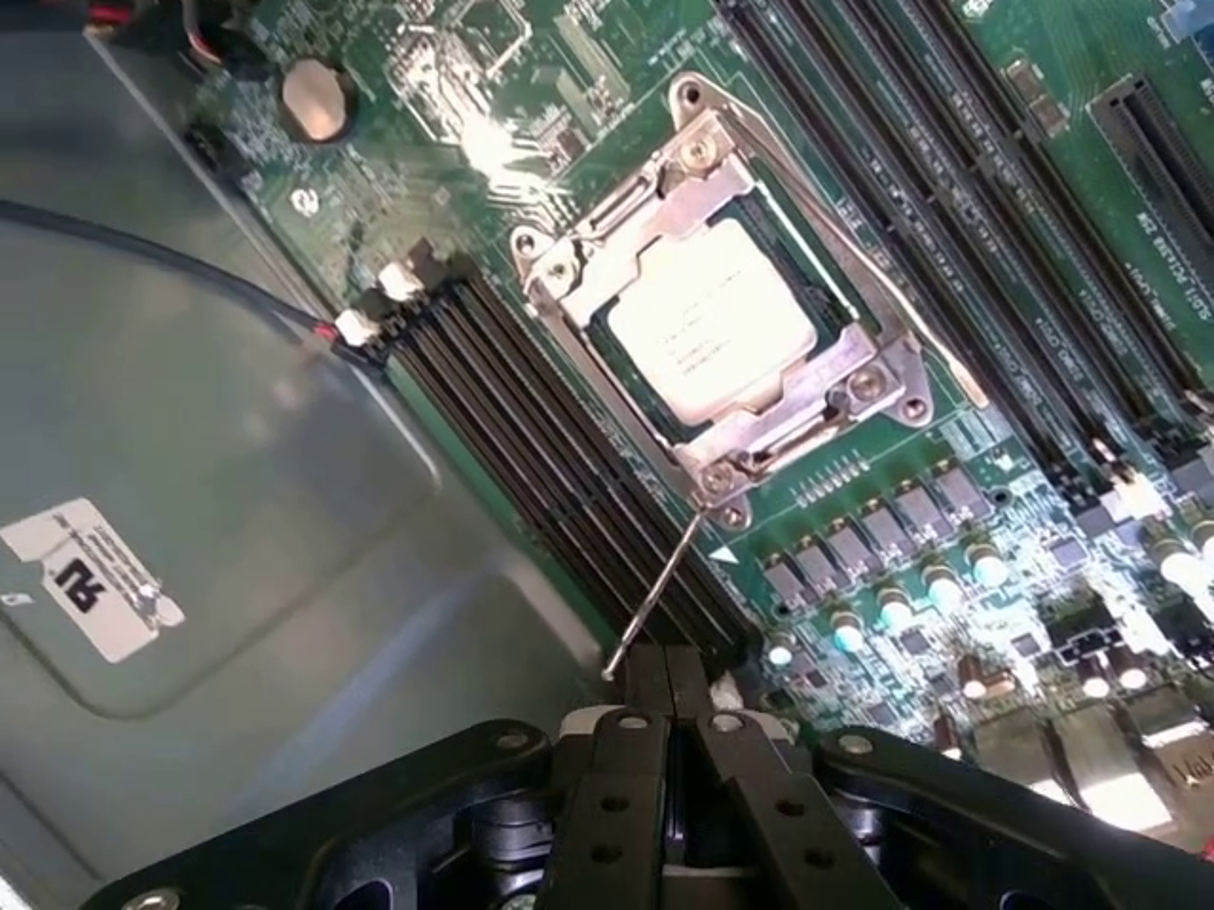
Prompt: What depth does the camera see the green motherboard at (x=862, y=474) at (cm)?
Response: 19.9 cm, roughly.

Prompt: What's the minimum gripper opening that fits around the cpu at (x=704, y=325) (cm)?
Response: Maybe 4.2 cm.

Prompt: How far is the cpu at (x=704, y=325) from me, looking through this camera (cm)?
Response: Looks like 18.9 cm.

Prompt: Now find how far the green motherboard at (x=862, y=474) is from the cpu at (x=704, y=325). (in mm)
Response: About 58 mm apart.

